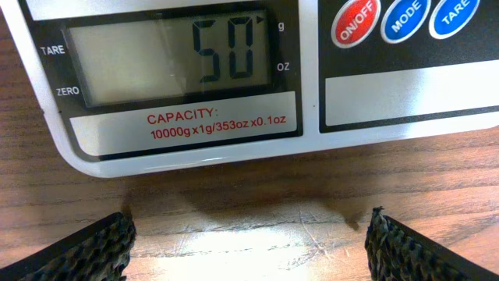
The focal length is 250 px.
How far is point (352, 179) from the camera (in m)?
0.103
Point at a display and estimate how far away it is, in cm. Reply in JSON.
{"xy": [148, 59], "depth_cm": 6.8}
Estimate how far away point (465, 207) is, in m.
0.111
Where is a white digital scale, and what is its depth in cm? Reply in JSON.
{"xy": [182, 84], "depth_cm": 7.1}
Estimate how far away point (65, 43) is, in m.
0.064
